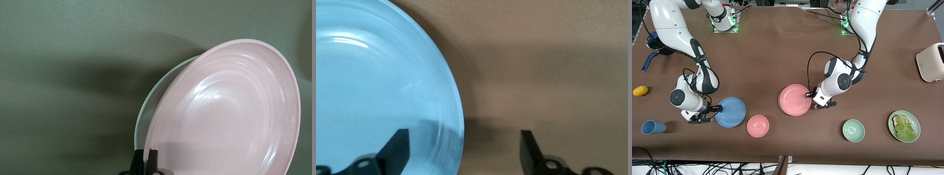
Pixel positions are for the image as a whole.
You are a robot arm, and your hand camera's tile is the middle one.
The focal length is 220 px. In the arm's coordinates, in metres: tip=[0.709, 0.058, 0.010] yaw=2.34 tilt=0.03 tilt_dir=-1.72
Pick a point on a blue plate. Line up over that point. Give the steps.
Blue plate: pixel (359, 91)
Where the gripper would land: (466, 137)
Gap right in the image ≈ -0.078 m
Gap up in the image ≈ 0.036 m
Image right, in the arm's axes = (cos(yaw), sin(yaw)) = (cos(2.34), sin(2.34)) = (-0.696, 0.718)
Image up, in the arm's axes = (-sin(yaw), cos(yaw)) = (-0.718, -0.696)
Move = gap right × image right + gap up × image up = -0.078 × (-0.696, 0.718) + 0.036 × (-0.718, -0.696) = (0.028, -0.081) m
Goal = tip + move = (0.709, 0.058) + (0.028, -0.081) = (0.737, -0.023) m
Length of the move = √(0.028² + (-0.081)²) = 0.086 m
Lined up to begin with (within 0.02 m)? 0.086 ≥ 0.02, so no
